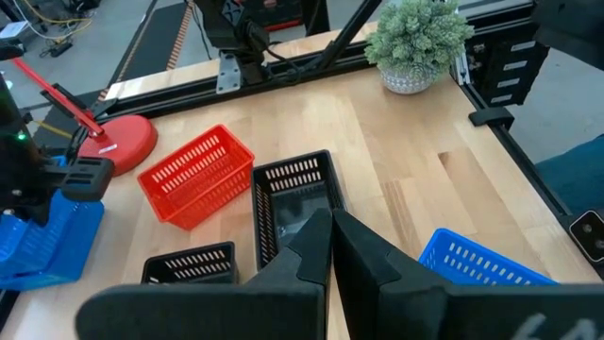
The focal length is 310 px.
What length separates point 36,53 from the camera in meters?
3.276

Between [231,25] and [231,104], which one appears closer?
[231,25]

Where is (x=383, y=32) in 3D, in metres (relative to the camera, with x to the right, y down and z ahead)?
(0.124, -0.218, 0.476)

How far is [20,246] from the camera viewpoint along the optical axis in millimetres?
356

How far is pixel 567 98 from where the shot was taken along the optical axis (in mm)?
1437

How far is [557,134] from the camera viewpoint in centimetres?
132.5

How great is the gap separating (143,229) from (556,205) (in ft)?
1.827

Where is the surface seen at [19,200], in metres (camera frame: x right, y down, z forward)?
(-0.285, 0.028, 0.303)

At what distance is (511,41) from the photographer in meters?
0.584

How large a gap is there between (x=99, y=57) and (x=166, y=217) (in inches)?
128.72

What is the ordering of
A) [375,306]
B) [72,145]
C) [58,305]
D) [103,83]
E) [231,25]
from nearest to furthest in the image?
[375,306]
[58,305]
[231,25]
[72,145]
[103,83]

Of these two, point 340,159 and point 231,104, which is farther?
point 231,104

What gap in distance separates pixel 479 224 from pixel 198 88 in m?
0.574

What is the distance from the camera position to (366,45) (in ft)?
2.047

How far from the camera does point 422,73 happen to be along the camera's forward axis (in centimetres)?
46.6

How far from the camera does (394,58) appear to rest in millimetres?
462

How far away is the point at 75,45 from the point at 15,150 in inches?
152.82

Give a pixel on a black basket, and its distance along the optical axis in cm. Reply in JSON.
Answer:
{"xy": [293, 204], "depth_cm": 43.4}
